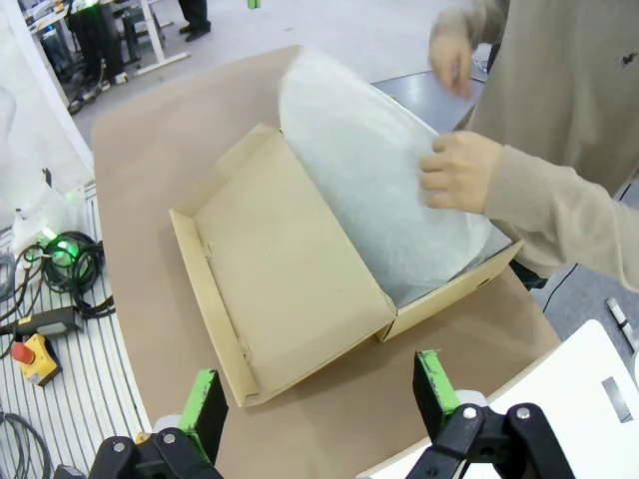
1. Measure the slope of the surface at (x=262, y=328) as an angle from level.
47 deg
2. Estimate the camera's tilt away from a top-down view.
32 deg
